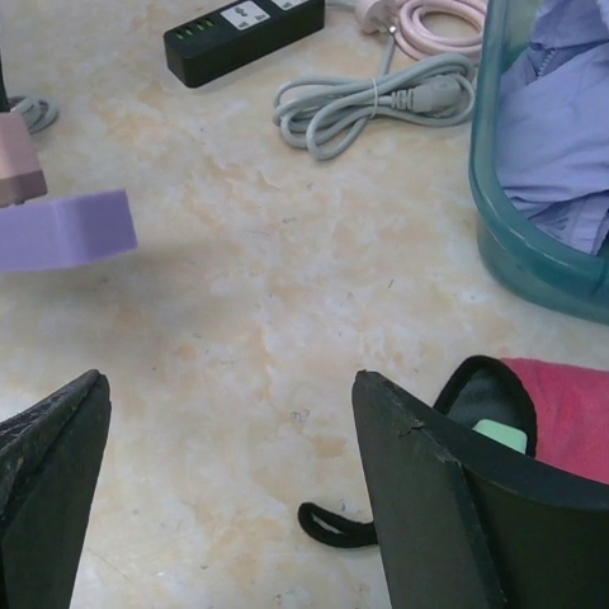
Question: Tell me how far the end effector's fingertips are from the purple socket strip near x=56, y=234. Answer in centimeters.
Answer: 13.6 centimeters.

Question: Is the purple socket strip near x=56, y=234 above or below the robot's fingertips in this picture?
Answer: In the picture, the purple socket strip near x=56, y=234 is above the robot's fingertips.

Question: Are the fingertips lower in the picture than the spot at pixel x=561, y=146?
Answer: Yes.

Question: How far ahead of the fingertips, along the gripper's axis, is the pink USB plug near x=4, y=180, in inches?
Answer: 6.0 inches more.

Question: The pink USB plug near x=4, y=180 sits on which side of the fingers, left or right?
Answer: The pink USB plug near x=4, y=180? left.

